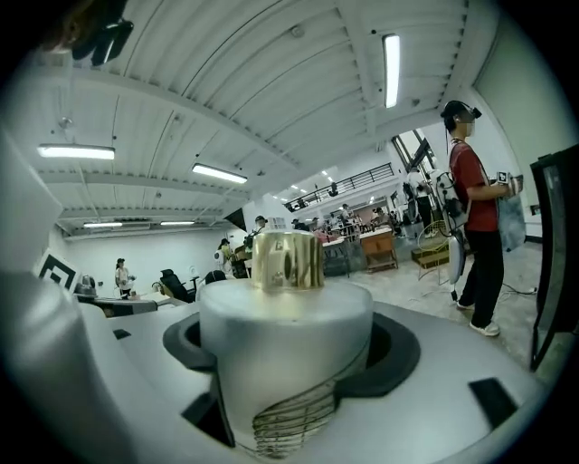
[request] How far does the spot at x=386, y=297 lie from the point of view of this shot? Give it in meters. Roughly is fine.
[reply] 1.39 meters
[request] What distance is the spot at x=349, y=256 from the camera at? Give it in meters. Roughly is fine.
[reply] 2.86 meters
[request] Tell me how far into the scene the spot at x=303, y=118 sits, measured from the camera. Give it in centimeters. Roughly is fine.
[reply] 185 centimeters
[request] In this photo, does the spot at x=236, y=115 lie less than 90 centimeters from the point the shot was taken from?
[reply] no
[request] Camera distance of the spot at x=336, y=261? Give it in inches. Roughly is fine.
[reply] 118 inches
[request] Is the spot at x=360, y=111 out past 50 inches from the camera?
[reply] yes
